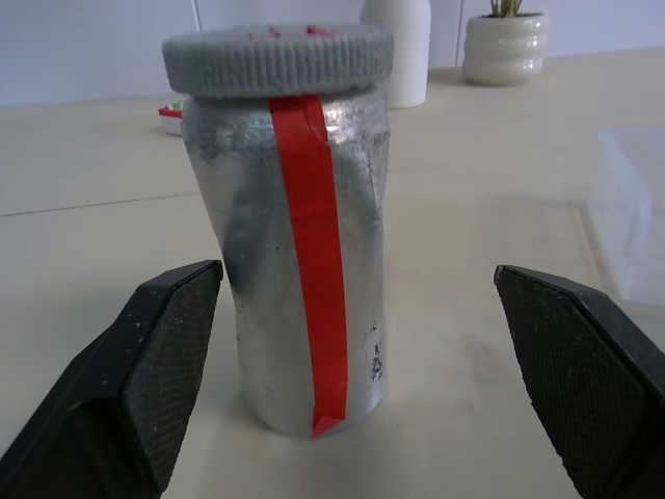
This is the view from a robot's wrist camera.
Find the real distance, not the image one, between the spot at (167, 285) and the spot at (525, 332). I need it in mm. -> Between the spot at (167, 285) and the spot at (525, 332), the distance is 74 millimetres.
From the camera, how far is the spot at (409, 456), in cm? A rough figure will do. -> The estimated depth of the spot at (409, 456) from the camera is 11 centimetres.
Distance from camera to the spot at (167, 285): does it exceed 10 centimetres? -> no
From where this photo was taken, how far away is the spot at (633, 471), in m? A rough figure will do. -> The camera sees the spot at (633, 471) at a depth of 0.06 metres.
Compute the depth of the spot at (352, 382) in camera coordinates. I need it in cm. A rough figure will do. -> The z-distance from the camera to the spot at (352, 382) is 11 centimetres.
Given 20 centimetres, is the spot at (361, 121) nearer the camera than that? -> yes
